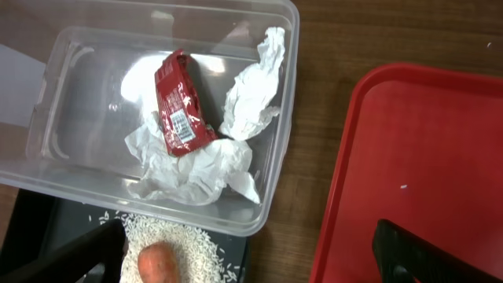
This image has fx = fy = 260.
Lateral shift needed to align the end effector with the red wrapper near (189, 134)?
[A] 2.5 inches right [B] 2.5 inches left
B

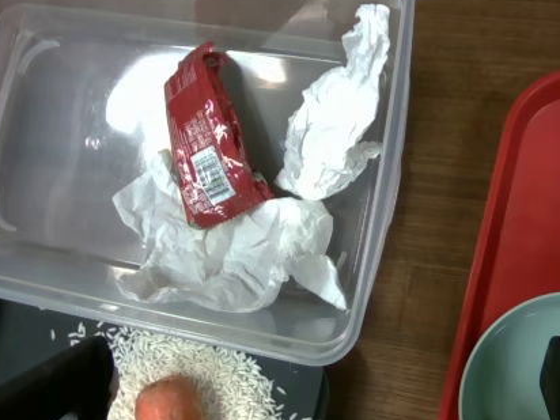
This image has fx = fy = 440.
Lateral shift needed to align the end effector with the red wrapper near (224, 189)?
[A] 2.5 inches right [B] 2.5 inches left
B

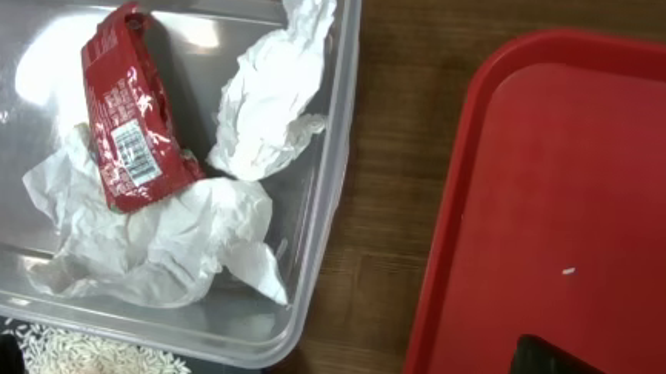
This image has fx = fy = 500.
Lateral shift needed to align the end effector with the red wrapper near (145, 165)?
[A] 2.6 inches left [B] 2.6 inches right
A

